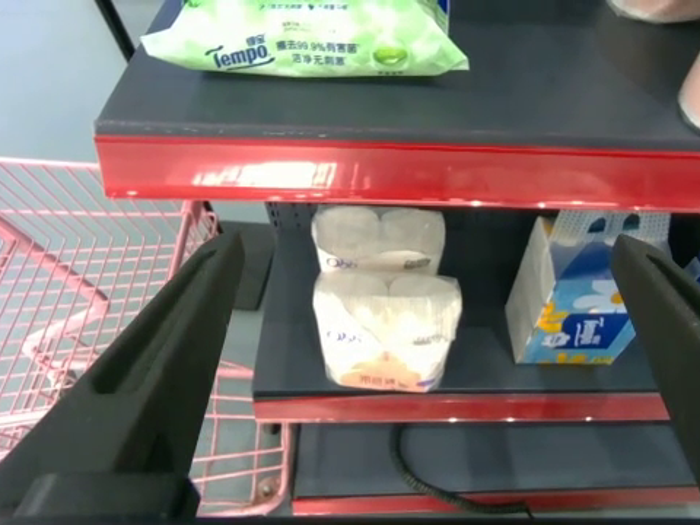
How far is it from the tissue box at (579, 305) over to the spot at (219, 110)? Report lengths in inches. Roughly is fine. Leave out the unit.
17
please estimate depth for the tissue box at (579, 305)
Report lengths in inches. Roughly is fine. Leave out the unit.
21
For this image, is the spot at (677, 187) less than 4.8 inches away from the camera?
No.
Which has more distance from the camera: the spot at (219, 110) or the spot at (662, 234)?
spot at (662, 234)
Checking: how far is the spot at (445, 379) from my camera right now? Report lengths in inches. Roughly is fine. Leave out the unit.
26
